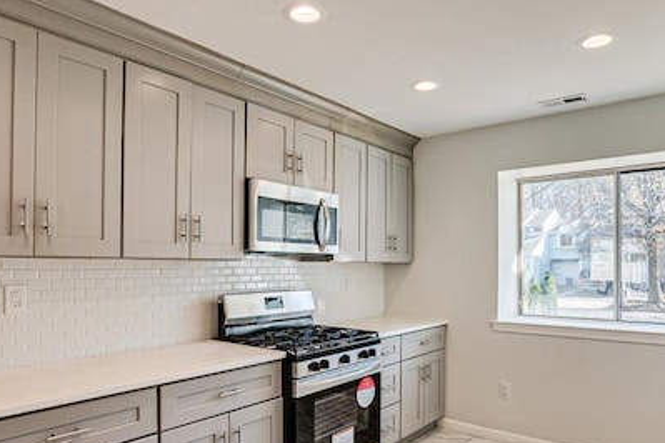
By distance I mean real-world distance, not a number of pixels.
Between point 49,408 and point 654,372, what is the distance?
342 cm

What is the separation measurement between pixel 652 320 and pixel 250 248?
111 inches

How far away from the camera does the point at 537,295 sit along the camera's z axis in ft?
12.9

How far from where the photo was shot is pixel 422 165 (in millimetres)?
4392

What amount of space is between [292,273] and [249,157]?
1.03 metres

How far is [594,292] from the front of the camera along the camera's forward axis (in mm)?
3638

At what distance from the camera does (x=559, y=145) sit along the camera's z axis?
3641 mm

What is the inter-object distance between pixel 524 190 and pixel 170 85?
286cm

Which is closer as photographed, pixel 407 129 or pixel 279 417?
pixel 279 417

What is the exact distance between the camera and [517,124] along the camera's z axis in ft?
12.7

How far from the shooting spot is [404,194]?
4.30 m

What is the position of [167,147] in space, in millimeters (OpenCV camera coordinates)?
(-821, -362, 2565)

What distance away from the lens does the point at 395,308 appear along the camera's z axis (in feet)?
14.6

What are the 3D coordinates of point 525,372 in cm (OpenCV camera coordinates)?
(148, 116, 367)

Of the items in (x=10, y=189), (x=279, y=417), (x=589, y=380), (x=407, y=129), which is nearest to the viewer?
(x=10, y=189)

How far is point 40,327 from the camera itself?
2.33 m

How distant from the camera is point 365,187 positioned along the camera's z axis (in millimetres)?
3871

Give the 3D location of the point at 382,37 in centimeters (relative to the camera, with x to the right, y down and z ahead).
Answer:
(25, -88, 247)

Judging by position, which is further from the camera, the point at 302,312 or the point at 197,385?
the point at 302,312

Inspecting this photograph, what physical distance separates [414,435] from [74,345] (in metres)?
2.59

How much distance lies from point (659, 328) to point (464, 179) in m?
1.79

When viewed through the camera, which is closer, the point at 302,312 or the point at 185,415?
the point at 185,415

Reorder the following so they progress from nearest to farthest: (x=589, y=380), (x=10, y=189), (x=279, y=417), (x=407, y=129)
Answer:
(x=10, y=189), (x=279, y=417), (x=589, y=380), (x=407, y=129)
